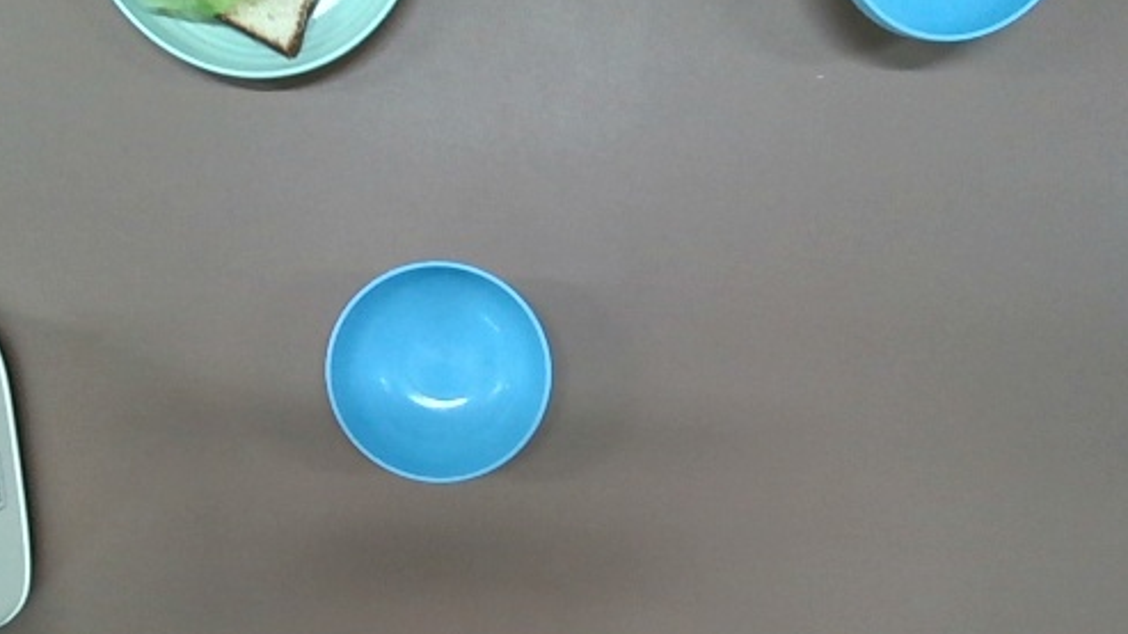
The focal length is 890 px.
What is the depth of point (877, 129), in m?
0.551
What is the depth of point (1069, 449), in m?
0.599
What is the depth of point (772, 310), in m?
0.577
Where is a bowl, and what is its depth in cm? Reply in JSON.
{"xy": [438, 367], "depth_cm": 57.3}
